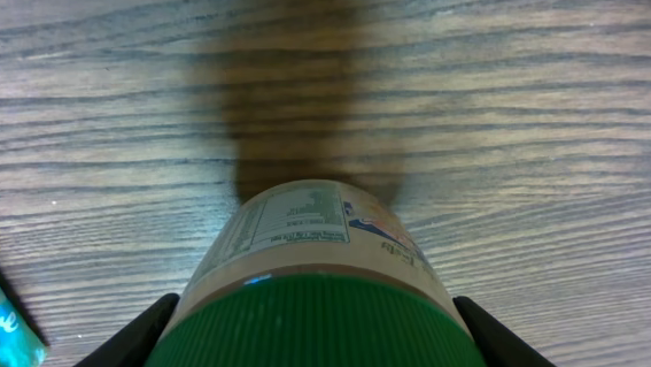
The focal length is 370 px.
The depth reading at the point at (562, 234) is 15.4 cm.
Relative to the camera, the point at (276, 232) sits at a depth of 8.0 cm.
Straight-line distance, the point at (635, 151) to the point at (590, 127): 2.4 cm.
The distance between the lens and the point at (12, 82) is 10.8 cm.
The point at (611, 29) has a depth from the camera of 11.2 cm.
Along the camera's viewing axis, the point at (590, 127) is 12.9 cm out.
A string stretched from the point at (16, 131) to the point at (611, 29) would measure 18.7 cm.
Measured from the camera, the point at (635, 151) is 13.5 cm away.
